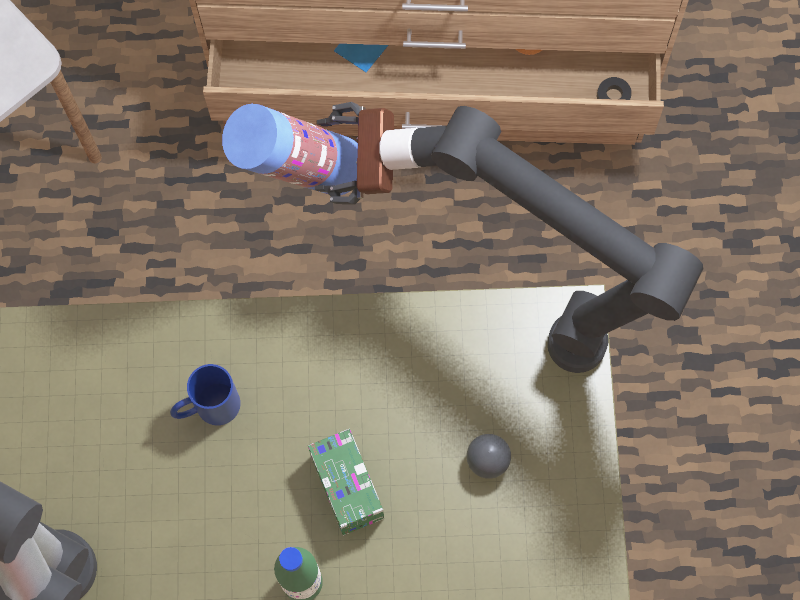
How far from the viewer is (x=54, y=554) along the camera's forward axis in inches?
86.24

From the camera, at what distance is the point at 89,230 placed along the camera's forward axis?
3.430 metres

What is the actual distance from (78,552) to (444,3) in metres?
1.223

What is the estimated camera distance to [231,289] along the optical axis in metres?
3.386

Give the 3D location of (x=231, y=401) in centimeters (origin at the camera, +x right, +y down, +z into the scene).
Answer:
(-24.9, 15.0, 236.4)

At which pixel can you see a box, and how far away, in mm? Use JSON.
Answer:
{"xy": [346, 482], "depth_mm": 2331}

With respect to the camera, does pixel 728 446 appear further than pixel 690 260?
Yes

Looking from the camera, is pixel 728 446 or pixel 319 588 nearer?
pixel 319 588

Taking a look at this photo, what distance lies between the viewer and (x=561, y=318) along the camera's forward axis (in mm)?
2355

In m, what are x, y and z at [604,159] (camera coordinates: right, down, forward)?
(0.443, -0.305, 3.468)

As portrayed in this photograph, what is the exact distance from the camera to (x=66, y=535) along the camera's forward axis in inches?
92.59

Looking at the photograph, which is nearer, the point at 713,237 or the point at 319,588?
the point at 319,588

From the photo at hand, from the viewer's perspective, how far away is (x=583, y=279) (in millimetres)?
3384

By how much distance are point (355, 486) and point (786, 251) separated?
56.65 inches

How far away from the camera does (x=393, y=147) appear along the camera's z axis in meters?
2.175

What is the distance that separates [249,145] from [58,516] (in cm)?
66.8

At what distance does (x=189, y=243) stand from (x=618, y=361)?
0.942 metres

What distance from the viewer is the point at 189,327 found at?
2484 mm

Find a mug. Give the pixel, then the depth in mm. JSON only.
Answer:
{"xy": [210, 396], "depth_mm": 2446}
